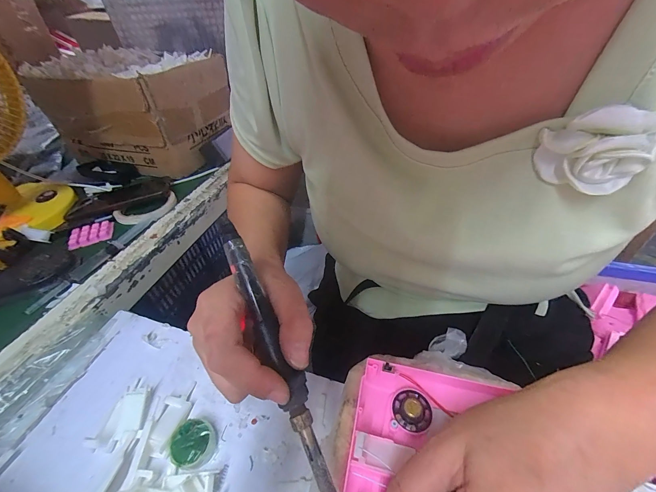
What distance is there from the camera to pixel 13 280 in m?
0.364

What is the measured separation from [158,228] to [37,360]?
0.212 metres

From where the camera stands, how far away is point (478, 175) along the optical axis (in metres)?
0.199

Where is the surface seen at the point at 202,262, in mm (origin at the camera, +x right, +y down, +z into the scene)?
(-444, 59, 1007)

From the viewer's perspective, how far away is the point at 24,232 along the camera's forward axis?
43.1cm

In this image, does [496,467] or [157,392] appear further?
[157,392]

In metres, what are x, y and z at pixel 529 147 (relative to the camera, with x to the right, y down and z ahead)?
(0.126, -0.062, 0.183)

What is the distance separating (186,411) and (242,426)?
0.176 ft

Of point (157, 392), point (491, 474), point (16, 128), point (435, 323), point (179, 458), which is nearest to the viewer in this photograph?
point (491, 474)

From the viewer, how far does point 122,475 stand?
222 millimetres

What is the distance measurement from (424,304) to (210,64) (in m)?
0.612

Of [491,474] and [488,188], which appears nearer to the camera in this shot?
[491,474]

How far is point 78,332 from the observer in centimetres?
31.1

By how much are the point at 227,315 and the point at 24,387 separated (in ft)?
0.873

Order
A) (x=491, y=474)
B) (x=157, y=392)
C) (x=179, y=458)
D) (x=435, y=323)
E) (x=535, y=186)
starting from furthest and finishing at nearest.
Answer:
(x=435, y=323) > (x=157, y=392) > (x=179, y=458) > (x=535, y=186) > (x=491, y=474)

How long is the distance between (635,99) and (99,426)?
1.431ft

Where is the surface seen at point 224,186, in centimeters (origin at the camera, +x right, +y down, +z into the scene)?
(-19.5, -11.1, 53.5)

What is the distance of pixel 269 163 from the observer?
0.325m

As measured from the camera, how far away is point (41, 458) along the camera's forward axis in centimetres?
23.9

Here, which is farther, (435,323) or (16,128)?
(16,128)

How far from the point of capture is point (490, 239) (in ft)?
0.694

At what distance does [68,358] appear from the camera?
0.293 meters

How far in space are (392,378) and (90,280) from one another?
382mm
